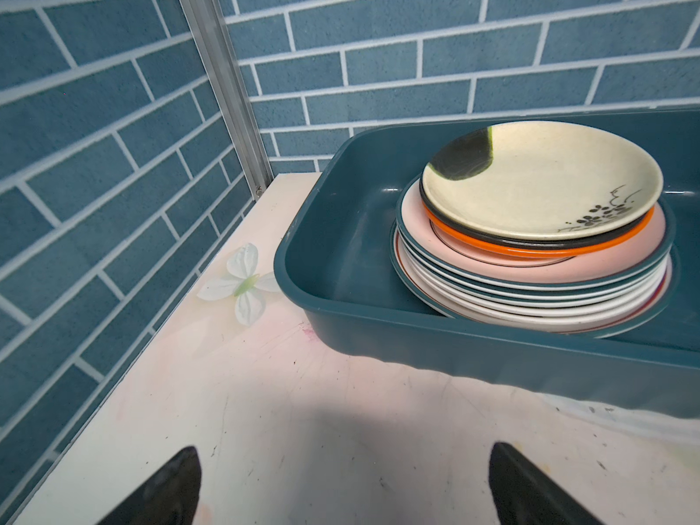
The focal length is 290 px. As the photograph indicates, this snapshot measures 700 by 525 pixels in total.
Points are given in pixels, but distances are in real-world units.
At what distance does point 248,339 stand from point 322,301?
0.117 meters

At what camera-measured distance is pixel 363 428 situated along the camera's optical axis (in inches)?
7.01

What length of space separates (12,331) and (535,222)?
1.304ft

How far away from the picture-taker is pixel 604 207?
0.697ft

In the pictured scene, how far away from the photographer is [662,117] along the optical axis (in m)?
0.267

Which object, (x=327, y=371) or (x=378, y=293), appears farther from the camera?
(x=378, y=293)

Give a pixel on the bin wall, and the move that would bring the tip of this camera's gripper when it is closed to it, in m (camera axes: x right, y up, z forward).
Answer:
(344,259), offset (-0.003, 0.059, 0.197)

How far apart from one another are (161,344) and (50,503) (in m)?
0.114

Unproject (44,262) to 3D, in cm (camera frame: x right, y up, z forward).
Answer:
(-25.1, 0.0, 23.5)

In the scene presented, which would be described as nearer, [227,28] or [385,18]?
[385,18]

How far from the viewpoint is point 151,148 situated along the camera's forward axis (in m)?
0.328

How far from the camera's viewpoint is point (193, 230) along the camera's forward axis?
1.263 ft

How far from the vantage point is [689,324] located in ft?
0.656

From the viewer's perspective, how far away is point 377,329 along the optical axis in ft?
0.512

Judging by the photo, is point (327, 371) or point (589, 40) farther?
point (589, 40)

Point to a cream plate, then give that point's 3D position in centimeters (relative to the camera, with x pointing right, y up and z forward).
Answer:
(538, 182), at (15.3, 5.9, 24.8)

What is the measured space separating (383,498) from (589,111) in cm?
43.1

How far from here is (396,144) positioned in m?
0.332

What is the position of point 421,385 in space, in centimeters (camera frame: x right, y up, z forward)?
(4.8, -7.8, 19.4)
